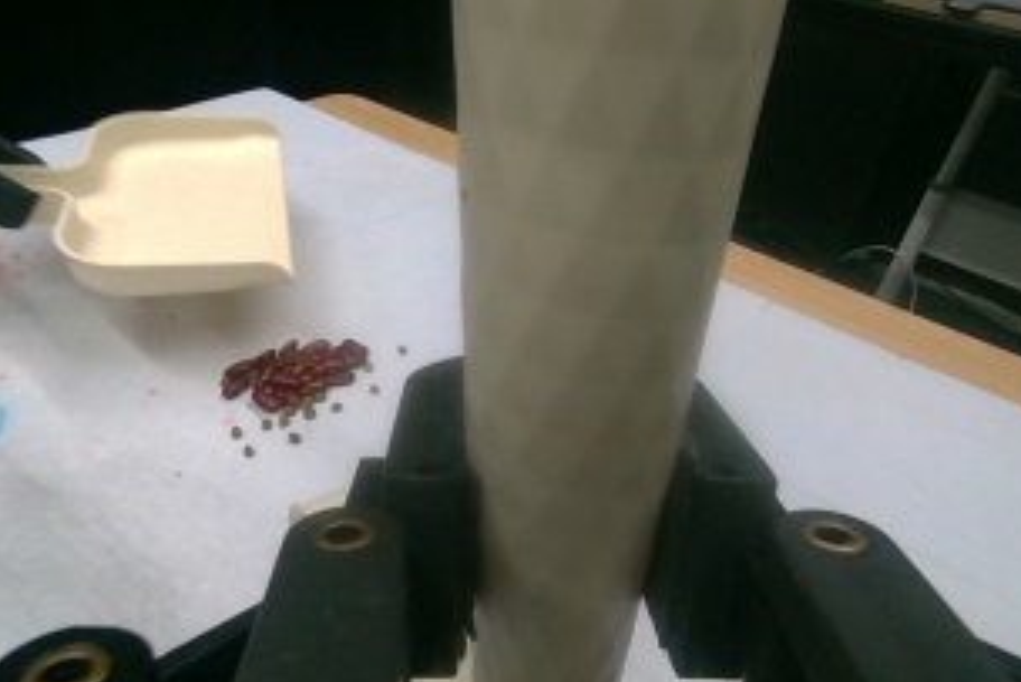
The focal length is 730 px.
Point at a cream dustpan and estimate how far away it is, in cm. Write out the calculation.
Position in the image: (166, 209)
Endpoints: (35, 213), (283, 194)
Span in the image = sqrt((283 - 35)^2 + (213 - 194)^2) = 249 px
True span ≈ 12.1 cm
Depth = focal length * true span / span in the image = 730 * 12.1 / 249 = 35.5 cm
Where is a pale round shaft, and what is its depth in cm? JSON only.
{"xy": [612, 82], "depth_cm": 5.1}
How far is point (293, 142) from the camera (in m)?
0.592
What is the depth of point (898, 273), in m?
1.563
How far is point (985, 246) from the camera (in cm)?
148.8
